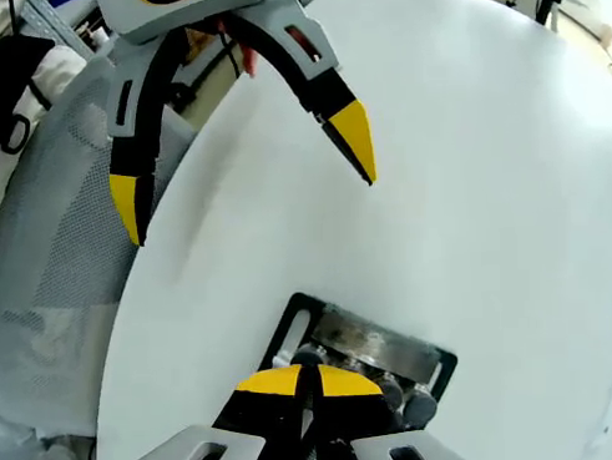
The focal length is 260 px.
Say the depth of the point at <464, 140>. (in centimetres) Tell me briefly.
Maybe 21.5 centimetres.
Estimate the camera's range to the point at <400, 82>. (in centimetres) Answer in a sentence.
I'd say 24.7 centimetres.
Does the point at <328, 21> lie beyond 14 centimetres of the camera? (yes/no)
yes
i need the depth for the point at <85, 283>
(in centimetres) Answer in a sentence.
It's roughly 22.7 centimetres from the lens.
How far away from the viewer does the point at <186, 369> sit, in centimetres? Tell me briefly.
Estimated at 19.9 centimetres.
